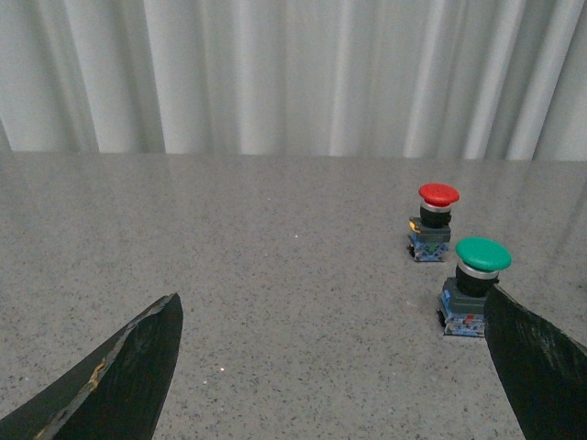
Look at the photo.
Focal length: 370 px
The green switch near (473, 286) appears at a camera distance of twenty-seven centimetres.
The scene depth at the surface at (204, 134) is sixty-eight centimetres.
From the lens, the surface at (202, 107) is about sixty-six centimetres away.
The additional distance from the camera to the surface at (33, 203), beyond the surface at (66, 361), is twenty-three centimetres.
Relative to the camera, the surface at (240, 271) sits at a depth of thirty-seven centimetres.
The distance from the surface at (33, 203) to the green switch near (473, 286) is fifty-five centimetres.
The surface at (200, 90) and the surface at (240, 271) sit about forty-one centimetres from each other.
Measured from the camera, the surface at (307, 53) is sixty-two centimetres away.
